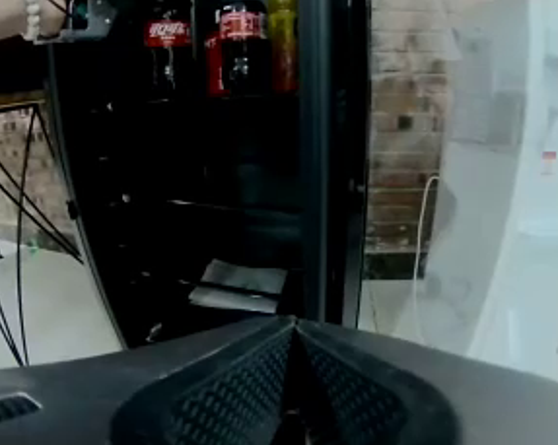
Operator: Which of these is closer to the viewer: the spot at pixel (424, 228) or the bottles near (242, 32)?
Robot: The bottles near (242, 32) is closer.
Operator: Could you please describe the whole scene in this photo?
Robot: The view looks past a dark gripper into a tall black cabinet or rack holding some drink bottles near the top and a pale, flat item lower down. Behind it there is a brick wall, with a whitish, partly see-through surface on the right and dark cables on the left.
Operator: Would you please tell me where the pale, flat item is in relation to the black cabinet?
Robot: The pale, flat item is lying inside the black cabinet, below the bottles.
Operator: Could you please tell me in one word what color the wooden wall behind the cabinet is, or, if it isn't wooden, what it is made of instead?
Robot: Brick
